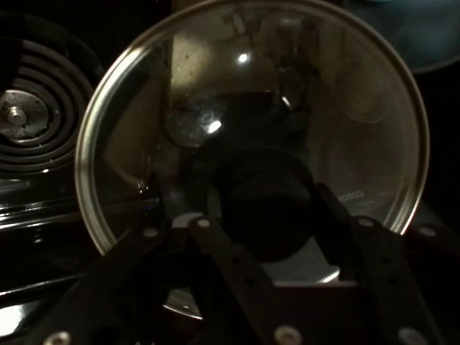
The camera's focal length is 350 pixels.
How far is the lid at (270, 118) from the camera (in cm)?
18.1
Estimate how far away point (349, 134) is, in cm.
19.8
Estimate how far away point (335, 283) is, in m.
0.10
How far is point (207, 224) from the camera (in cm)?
12.6
